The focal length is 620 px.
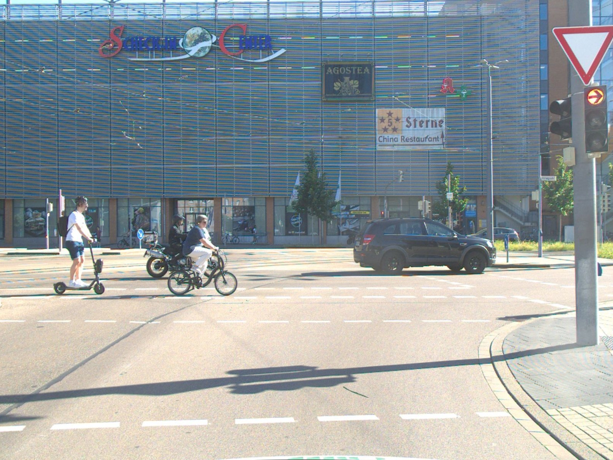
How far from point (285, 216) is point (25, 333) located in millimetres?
54781

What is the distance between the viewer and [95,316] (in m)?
10.1

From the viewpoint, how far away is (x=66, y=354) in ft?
24.0

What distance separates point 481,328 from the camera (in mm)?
9616

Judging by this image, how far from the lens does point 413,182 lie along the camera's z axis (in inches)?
2458

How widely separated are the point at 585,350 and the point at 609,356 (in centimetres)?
42

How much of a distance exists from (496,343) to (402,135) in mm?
55326

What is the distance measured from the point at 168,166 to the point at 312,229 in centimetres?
1577

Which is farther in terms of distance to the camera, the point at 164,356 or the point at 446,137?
the point at 446,137

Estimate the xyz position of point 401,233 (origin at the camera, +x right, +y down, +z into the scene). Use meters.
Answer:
(3.20, 0.10, 20.91)

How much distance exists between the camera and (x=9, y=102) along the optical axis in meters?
63.2

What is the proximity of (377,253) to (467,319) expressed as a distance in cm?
878

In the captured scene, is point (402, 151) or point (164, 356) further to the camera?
point (402, 151)

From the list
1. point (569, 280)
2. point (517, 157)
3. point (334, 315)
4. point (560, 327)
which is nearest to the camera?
point (560, 327)

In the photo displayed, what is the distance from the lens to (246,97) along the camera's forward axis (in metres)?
62.6

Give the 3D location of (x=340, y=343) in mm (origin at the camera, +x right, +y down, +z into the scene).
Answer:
(460, 1444, 8283)

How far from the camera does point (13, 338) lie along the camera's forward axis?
8.19 metres

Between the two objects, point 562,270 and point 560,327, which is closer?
point 560,327

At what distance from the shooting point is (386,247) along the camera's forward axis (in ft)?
63.2

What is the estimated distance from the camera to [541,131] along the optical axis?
6827cm

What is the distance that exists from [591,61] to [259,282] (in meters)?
10.2

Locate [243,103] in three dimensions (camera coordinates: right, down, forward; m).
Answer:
(-6.41, -12.21, 62.53)

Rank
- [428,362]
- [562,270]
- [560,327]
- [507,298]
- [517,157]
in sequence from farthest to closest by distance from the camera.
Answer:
[517,157], [562,270], [507,298], [560,327], [428,362]
